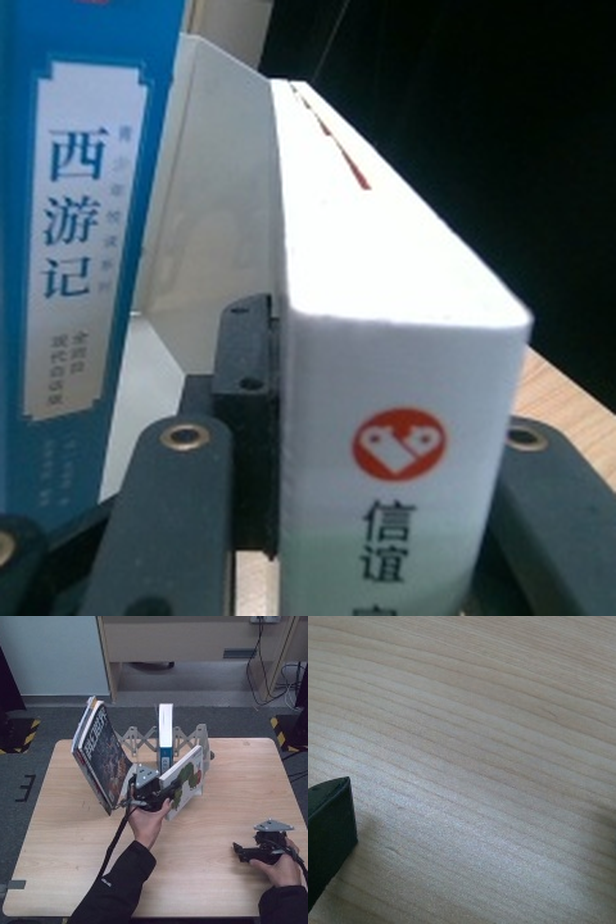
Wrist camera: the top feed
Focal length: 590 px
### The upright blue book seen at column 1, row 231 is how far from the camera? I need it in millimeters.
105 millimeters

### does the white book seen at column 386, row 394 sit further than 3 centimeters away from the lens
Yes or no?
yes

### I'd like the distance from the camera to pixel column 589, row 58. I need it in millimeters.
996 millimeters

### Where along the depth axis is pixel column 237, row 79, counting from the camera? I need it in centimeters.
26.2 centimeters

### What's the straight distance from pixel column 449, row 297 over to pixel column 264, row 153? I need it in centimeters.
21.3 centimeters

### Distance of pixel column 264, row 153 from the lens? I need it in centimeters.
25.5 centimeters

